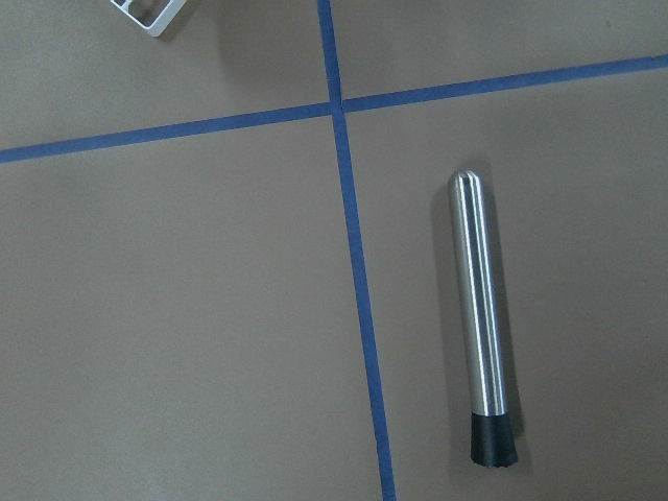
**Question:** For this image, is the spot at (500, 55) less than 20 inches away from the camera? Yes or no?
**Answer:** Yes.

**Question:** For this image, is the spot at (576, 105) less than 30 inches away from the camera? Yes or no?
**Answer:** Yes.

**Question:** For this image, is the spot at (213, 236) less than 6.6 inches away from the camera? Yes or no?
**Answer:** No.

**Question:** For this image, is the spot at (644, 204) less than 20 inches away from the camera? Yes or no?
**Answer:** Yes.

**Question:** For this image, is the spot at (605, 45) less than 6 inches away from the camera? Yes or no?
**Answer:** No.

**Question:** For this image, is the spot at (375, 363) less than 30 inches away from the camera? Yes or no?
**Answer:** Yes.

